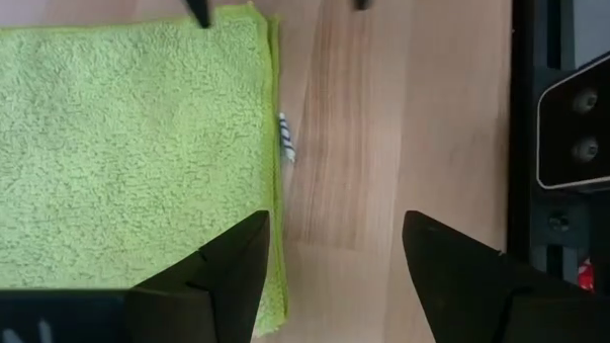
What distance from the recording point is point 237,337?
0.073 meters

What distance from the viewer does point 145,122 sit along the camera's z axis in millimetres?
152

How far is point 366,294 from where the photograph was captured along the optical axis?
5.23 inches

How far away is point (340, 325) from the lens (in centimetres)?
13.0

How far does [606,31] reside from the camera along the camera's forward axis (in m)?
0.154

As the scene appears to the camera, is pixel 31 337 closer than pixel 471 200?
Yes

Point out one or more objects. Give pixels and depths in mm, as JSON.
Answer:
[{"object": "lime green towel", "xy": [121, 150], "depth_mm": 150}, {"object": "small white tag", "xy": [286, 139], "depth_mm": 149}]

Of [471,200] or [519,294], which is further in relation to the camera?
[471,200]

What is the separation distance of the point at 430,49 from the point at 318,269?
11.6cm

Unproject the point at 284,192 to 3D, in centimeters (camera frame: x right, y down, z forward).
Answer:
(-0.9, 0.9, 14.4)

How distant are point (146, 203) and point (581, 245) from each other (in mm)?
177

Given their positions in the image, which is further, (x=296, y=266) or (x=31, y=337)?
(x=296, y=266)

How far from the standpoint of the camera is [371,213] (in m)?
0.140

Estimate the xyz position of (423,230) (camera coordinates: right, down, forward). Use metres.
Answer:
(0.034, 0.017, 0.092)

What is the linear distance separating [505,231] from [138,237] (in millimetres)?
157

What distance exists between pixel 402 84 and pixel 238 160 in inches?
3.31

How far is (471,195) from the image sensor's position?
5.57 inches

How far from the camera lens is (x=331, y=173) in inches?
5.70
